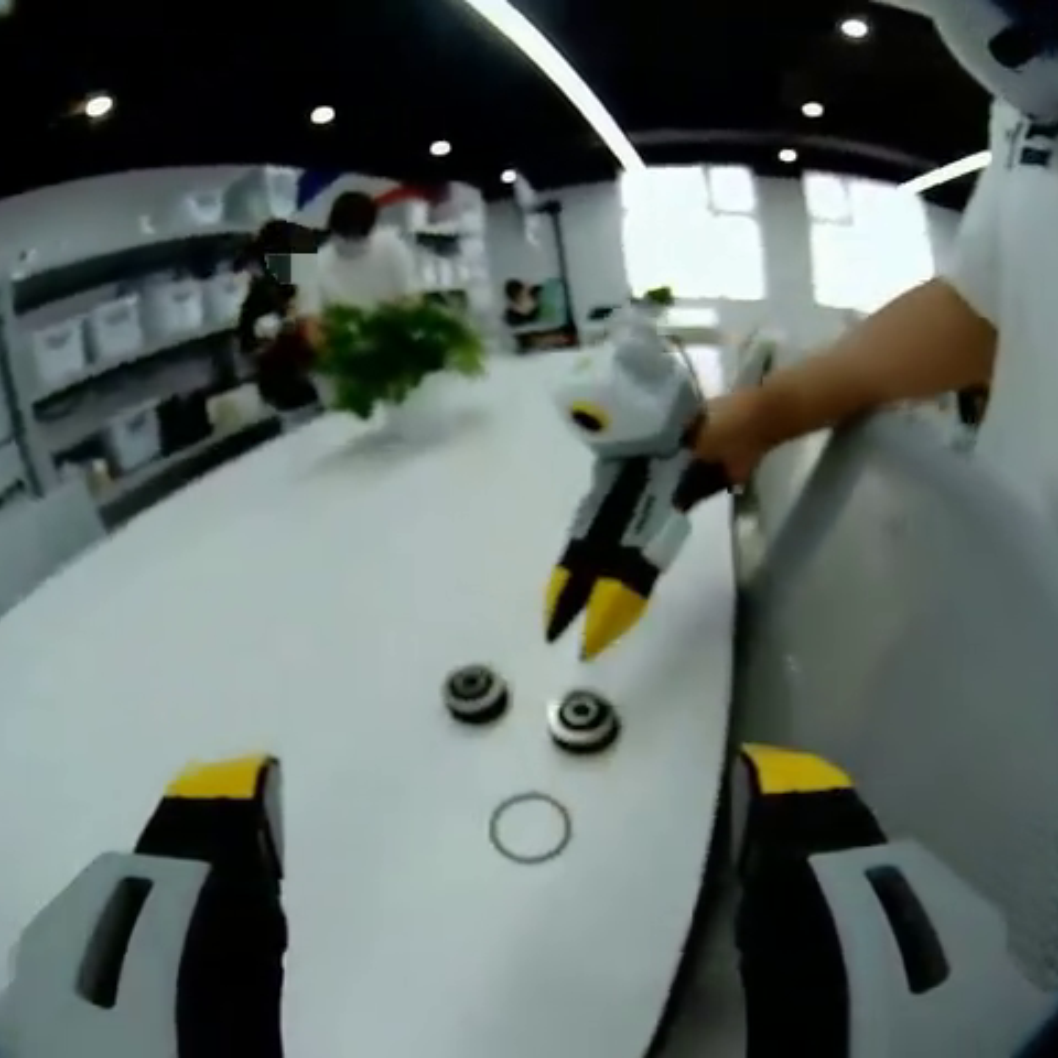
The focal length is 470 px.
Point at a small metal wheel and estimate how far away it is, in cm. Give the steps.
Pixel: (477, 695)
Opposite edges: (444, 695), (508, 695)
Apparent size = 508 - 444 = 64 px
Actual size ≈ 4.2 cm
Depth = focal length × actual size / apparent size = 470 × 4.2 / 64 = 30.8 cm
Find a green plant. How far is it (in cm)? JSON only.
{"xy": [380, 351], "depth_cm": 80.1}
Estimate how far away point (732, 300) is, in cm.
394.6
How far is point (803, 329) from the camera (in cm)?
371.7
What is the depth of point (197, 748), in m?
0.290
